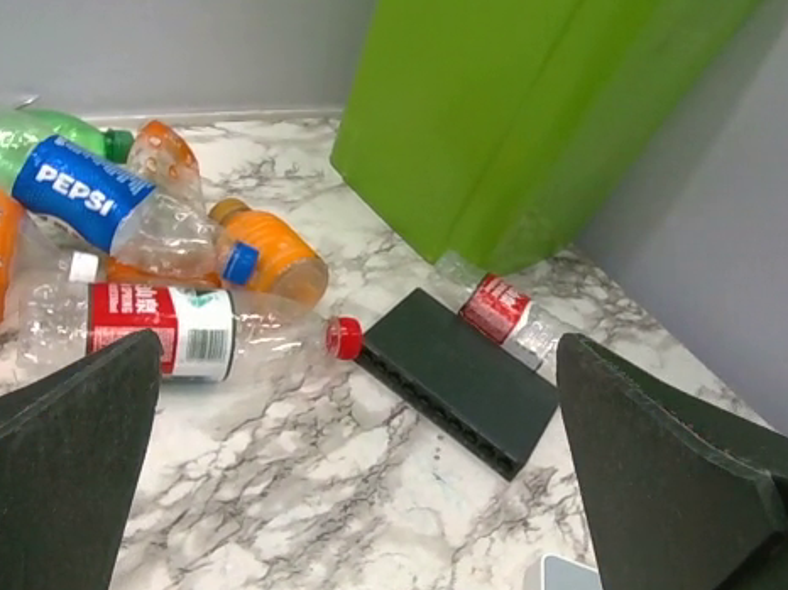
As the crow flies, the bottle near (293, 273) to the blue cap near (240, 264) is 4.3cm.
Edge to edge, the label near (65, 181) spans 5.2cm.
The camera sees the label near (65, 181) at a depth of 45.0cm.
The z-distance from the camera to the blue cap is 48.0cm.
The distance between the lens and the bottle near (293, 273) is 50.6cm.
